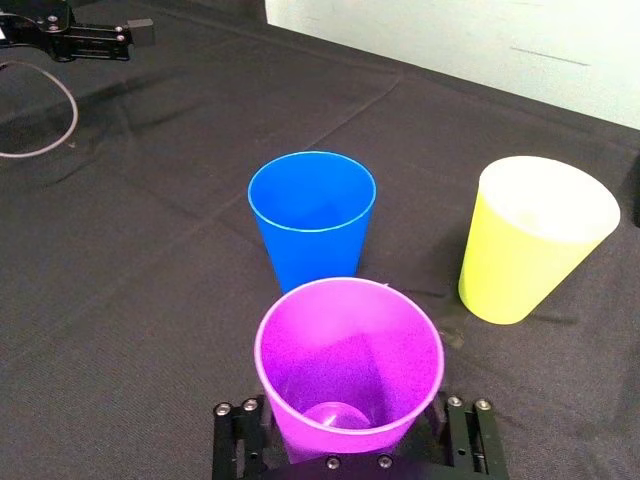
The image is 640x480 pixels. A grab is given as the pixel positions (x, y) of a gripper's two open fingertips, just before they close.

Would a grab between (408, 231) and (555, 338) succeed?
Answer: No

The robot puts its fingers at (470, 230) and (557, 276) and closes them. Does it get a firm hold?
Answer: No

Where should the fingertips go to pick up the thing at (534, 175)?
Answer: [[450, 206], [612, 272]]

